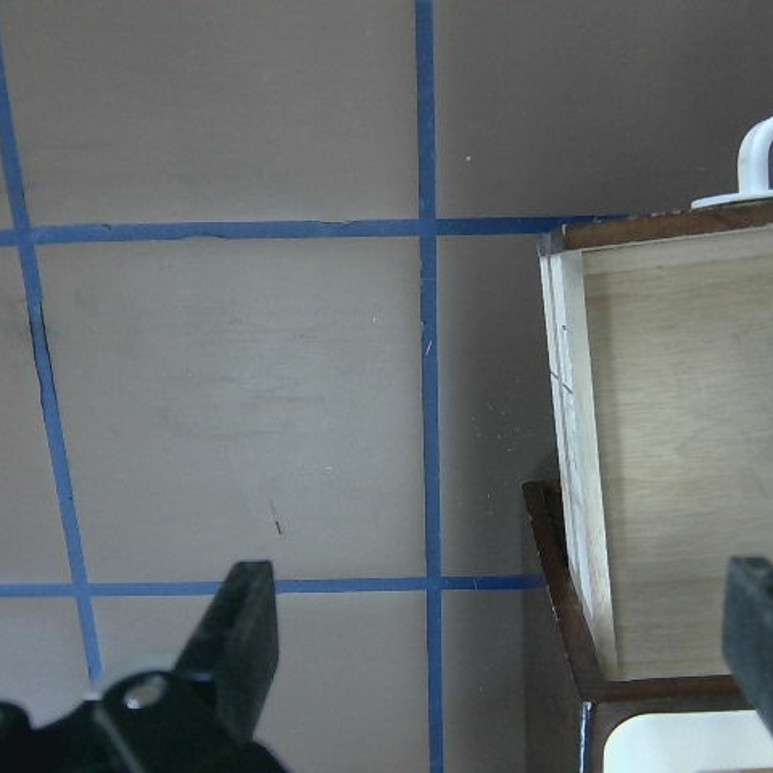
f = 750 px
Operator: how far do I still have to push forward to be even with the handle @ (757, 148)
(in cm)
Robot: That'd be 16.5 centimetres.
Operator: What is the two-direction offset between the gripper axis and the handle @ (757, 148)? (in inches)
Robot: You'd move 4.3 inches to the right and 4.0 inches up.
